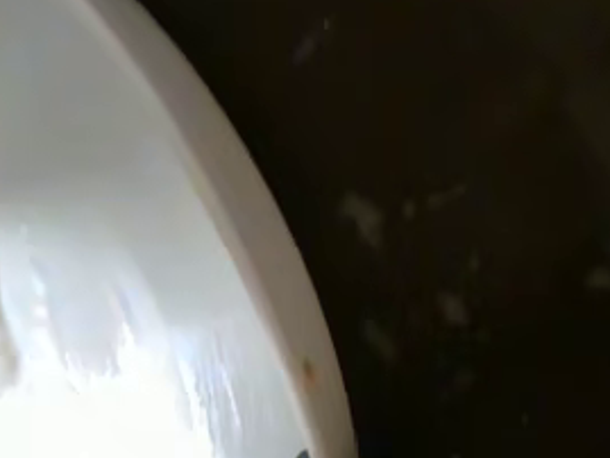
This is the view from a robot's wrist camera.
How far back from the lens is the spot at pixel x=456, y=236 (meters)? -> about 0.080 meters
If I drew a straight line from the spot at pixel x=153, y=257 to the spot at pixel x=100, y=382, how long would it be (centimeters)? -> about 2.5 centimeters
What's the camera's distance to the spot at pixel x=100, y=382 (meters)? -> about 0.115 meters
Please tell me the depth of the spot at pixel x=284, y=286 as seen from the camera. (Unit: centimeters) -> about 9.2 centimeters
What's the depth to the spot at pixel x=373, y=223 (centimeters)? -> about 8.6 centimeters
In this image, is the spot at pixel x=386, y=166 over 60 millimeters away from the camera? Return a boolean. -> true
